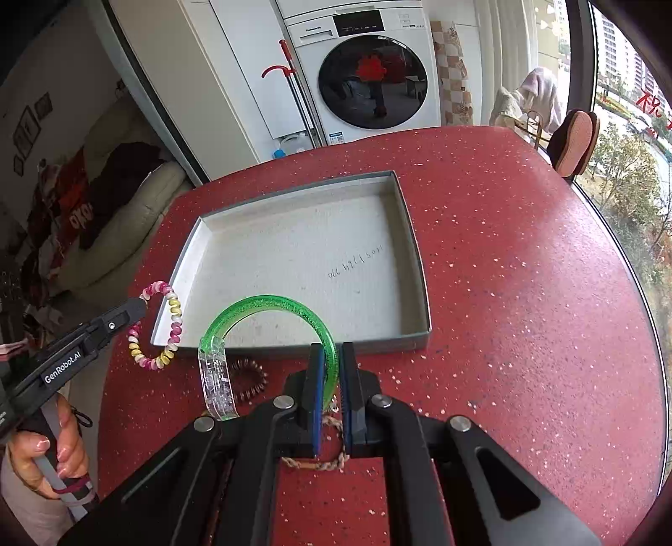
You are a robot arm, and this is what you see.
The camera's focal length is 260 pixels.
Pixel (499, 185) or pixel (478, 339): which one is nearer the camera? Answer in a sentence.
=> That would be pixel (478, 339).
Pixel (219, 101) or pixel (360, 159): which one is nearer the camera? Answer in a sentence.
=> That would be pixel (360, 159).
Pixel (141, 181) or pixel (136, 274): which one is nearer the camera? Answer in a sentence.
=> That would be pixel (136, 274).
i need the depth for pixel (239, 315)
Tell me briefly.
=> Roughly 14 cm from the viewpoint.
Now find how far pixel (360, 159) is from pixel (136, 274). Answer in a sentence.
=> I get 45 cm.
